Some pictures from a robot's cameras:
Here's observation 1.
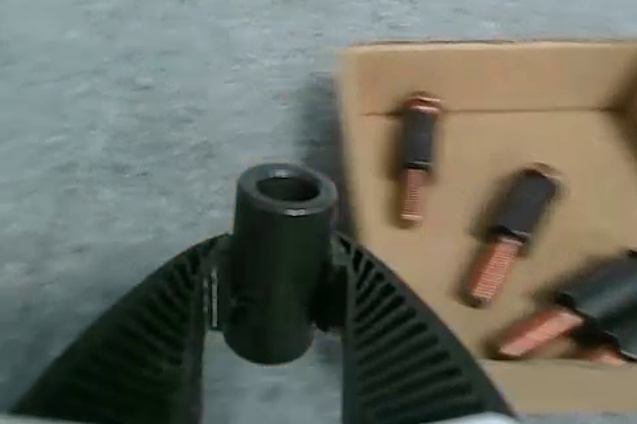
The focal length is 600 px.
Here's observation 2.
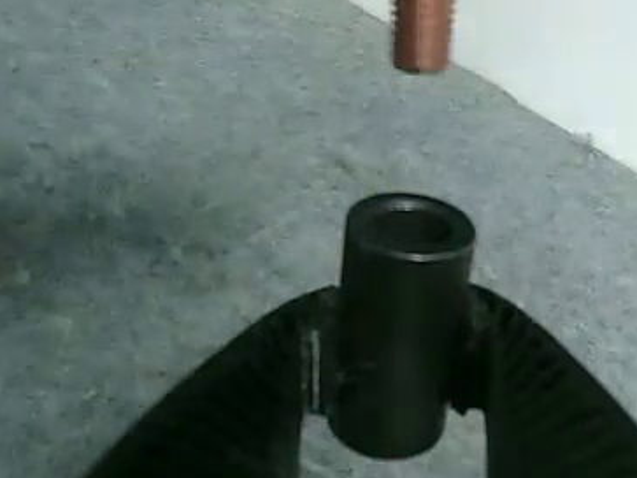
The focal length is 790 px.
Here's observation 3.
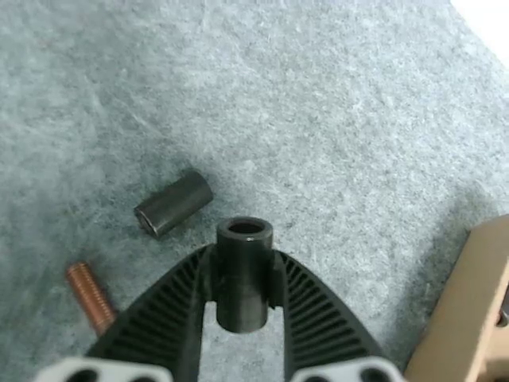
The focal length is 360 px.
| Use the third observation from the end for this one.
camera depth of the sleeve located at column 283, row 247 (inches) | 4.3 |
